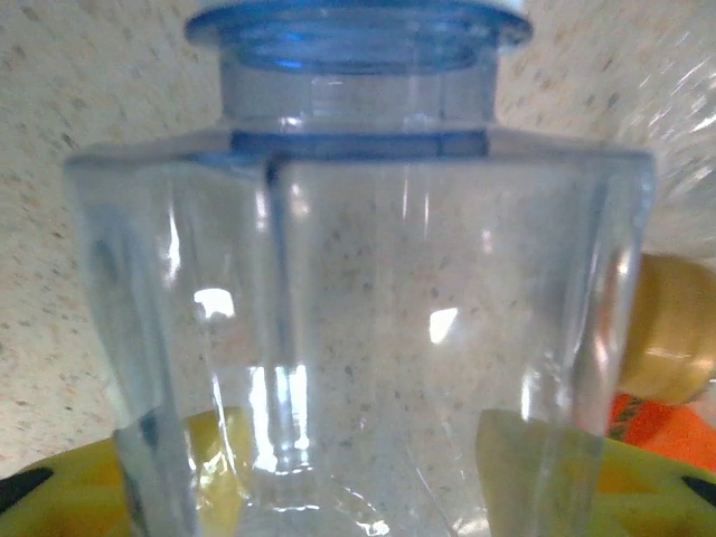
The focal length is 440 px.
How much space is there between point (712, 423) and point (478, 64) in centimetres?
12.9

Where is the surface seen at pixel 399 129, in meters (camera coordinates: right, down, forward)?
(0.014, -0.047, 0.146)

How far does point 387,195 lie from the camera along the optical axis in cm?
14.6

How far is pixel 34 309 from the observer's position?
0.153 meters

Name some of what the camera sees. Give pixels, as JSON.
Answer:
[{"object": "clear plastic bottle", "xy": [358, 291]}]

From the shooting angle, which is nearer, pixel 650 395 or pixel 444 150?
pixel 650 395

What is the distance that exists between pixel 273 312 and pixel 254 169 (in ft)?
0.160

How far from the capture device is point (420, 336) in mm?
149

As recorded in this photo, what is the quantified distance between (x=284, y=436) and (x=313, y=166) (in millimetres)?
94

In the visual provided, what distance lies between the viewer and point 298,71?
145 mm

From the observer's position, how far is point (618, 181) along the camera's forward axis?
141 mm

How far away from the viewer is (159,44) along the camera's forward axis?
5.69 inches

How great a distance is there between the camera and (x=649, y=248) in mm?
143

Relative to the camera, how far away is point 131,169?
0.486 feet

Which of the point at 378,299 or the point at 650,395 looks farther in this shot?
the point at 378,299

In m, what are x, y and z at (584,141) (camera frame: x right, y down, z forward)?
(0.074, -0.041, 0.141)

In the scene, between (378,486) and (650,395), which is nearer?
(650,395)

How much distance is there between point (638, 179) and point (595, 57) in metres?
0.042
